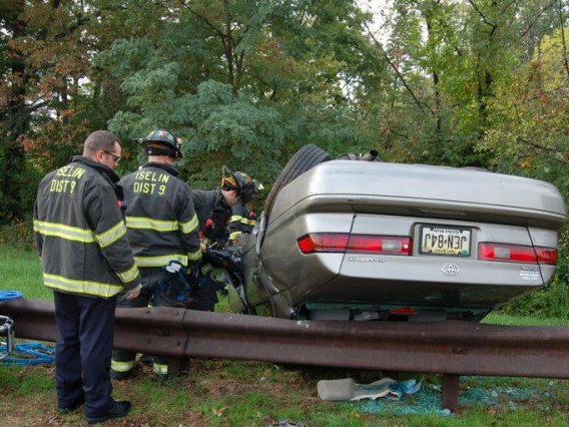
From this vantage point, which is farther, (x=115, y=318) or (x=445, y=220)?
(x=115, y=318)

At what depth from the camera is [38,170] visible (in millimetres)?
16688

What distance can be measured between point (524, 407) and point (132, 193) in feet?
9.74

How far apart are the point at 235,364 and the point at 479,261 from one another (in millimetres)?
2142

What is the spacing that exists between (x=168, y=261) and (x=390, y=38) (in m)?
16.4

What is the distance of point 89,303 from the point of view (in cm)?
323

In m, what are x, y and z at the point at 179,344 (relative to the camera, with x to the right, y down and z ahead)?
(-0.70, 0.88, 3.71)

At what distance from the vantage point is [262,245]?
3737 mm

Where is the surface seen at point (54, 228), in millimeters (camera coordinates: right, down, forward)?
(-1356, 86, 3274)

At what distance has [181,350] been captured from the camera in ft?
12.1

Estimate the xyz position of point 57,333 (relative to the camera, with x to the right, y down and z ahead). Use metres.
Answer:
(-1.40, 0.74, 3.43)

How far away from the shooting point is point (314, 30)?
1114 cm

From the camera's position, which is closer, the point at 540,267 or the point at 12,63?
the point at 540,267

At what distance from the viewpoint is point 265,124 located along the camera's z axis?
32.2 feet

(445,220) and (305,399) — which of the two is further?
(305,399)

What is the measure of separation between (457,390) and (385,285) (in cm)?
103

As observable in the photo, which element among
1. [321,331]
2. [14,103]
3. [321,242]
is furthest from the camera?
[14,103]

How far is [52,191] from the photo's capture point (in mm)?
3317

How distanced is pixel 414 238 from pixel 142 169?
2087 millimetres

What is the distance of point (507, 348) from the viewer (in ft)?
10.8

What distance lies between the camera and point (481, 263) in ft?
9.71

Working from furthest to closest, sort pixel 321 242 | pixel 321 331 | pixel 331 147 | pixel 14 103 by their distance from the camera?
pixel 14 103 → pixel 331 147 → pixel 321 331 → pixel 321 242

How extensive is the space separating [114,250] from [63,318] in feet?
1.94
